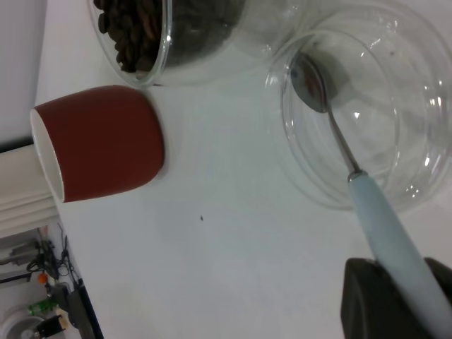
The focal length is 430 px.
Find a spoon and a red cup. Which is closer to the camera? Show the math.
Spoon: pixel (394, 251), depth ≈ 10.9 cm
Red cup: pixel (97, 138), depth ≈ 33.5 cm
Depths: 10.9 < 33.5
Closer to the camera: spoon
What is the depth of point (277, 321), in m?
0.299
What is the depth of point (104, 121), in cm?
34.0
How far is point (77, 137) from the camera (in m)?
0.328
